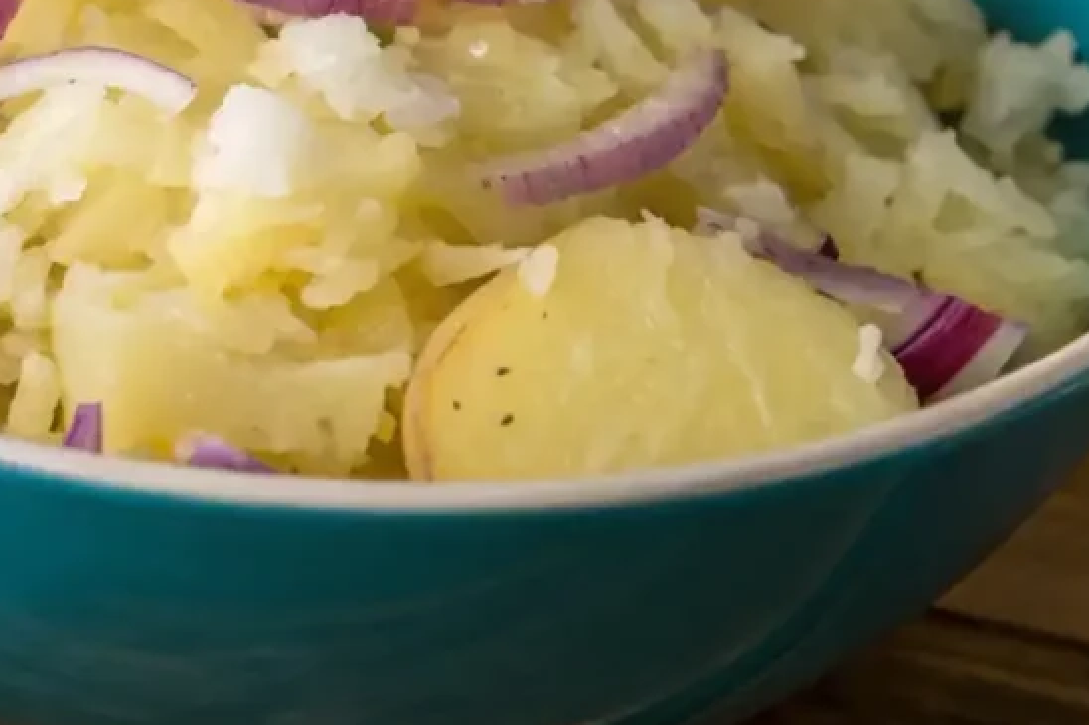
- Depth of the sliced red onion located at (x=901, y=310) from the viewer? Report lengths in centimeters. Leave out the unit.
= 38.5
